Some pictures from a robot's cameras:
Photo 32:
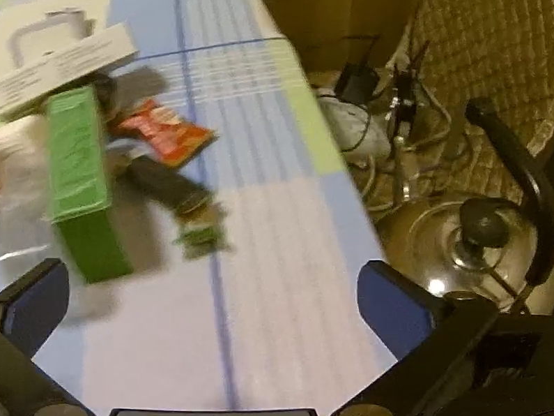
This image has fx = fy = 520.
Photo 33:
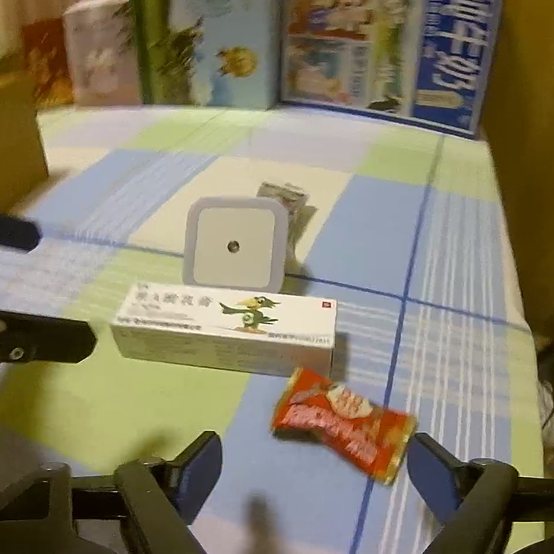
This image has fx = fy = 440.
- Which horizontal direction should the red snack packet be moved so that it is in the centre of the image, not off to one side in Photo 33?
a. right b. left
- b
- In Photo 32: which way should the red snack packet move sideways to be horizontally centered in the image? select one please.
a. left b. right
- b
